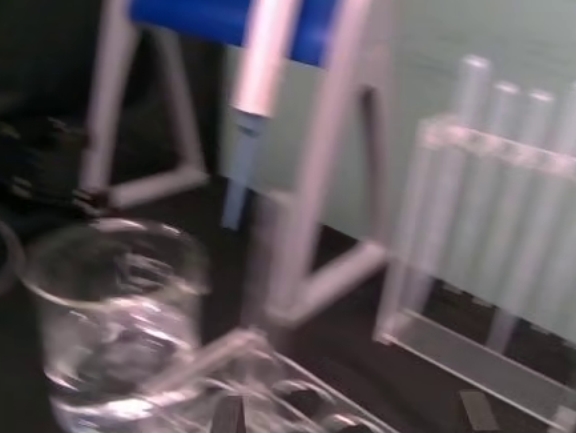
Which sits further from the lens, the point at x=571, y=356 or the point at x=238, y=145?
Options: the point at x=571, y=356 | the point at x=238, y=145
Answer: the point at x=238, y=145
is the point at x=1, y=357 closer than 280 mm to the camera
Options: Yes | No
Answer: No
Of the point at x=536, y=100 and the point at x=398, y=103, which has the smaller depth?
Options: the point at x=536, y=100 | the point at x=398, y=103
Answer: the point at x=536, y=100
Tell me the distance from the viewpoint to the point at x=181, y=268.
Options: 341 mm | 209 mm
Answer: 341 mm
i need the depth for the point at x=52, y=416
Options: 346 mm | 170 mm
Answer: 346 mm
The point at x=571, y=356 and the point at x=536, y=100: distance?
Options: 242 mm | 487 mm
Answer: 242 mm
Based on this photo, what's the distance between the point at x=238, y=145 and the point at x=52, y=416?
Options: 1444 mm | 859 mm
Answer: 859 mm
